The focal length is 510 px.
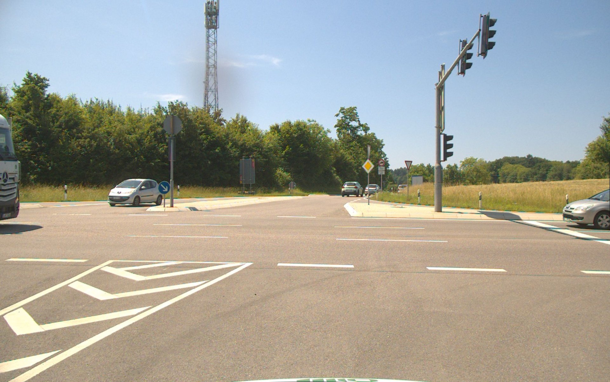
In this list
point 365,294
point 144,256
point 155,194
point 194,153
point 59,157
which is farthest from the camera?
point 194,153

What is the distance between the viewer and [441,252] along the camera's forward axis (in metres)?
12.0

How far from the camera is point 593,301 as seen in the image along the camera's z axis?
7133 millimetres

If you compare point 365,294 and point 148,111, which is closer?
point 365,294

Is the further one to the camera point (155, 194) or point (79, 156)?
point (79, 156)

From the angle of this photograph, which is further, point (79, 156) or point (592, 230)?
point (79, 156)

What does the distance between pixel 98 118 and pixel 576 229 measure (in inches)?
1853

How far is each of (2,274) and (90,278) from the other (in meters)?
1.49

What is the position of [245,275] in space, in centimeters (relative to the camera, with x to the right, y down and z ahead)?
(-112, 144, 888)

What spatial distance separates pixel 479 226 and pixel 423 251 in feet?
23.0

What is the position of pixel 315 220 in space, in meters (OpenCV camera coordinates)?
(0.20, 1.20, 19.65)

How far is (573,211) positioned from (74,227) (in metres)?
17.4

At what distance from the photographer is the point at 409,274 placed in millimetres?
9200

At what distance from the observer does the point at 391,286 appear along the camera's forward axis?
318 inches

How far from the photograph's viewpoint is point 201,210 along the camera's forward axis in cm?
2552

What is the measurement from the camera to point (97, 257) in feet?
34.6

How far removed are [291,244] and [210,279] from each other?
4909 millimetres

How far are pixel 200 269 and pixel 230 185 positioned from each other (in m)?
57.1

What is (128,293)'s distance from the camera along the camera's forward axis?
23.7 feet

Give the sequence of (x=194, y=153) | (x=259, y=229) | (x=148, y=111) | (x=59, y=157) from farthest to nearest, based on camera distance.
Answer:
(x=148, y=111) → (x=194, y=153) → (x=59, y=157) → (x=259, y=229)

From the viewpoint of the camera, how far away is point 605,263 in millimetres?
10552

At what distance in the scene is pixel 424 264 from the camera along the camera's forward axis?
1016 cm

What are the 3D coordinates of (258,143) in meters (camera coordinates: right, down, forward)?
(-7.11, -5.90, 71.17)
